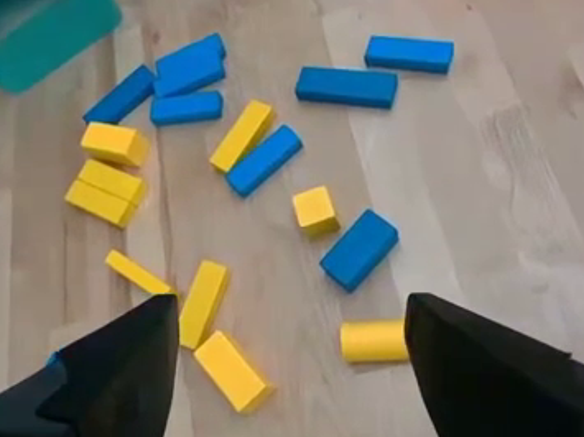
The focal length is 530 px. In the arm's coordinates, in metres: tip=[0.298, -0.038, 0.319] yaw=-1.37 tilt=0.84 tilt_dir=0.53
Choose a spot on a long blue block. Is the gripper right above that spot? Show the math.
Long blue block: pixel (249, 173)
Going straight down, the gripper lands at: (409, 420)
Gap right in the image ≈ -0.117 m
Gap up in the image ≈ 0.215 m
Image right, in the arm's axes = (cos(yaw), sin(yaw)) = (cos(-1.37), sin(-1.37)) = (0.199, -0.980)
Image up, in the arm's axes = (-sin(yaw), cos(yaw)) = (0.980, 0.199)
Move = gap right × image right + gap up × image up = -0.117 × (0.199, -0.980) + 0.215 × (0.980, 0.199) = (0.187, 0.157) m
Goal = tip + move = (0.298, -0.038) + (0.187, 0.157) = (0.485, 0.119) m
Length of the move = √(0.187² + 0.157²) = 0.244 m
Lined up (within 0.02 m)? 0.244 ≥ 0.02, so no
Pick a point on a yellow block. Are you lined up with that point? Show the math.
Yellow block: pixel (255, 119)
Going straight down, the gripper lands at: (409, 420)
Gap right in the image ≈ -0.109 m
Gap up in the image ≈ 0.270 m
Image right, in the arm's axes = (cos(yaw), sin(yaw)) = (cos(-1.37), sin(-1.37)) = (0.199, -0.980)
Image up, in the arm's axes = (-sin(yaw), cos(yaw)) = (0.980, 0.199)
Move = gap right × image right + gap up × image up = -0.109 × (0.199, -0.980) + 0.270 × (0.980, 0.199) = (0.243, 0.161) m
Goal = tip + move = (0.298, -0.038) + (0.243, 0.161) = (0.541, 0.123) m
Length of the move = √(0.243² + 0.161²) = 0.291 m
Lined up (within 0.02 m)? 0.291 ≥ 0.02, so no
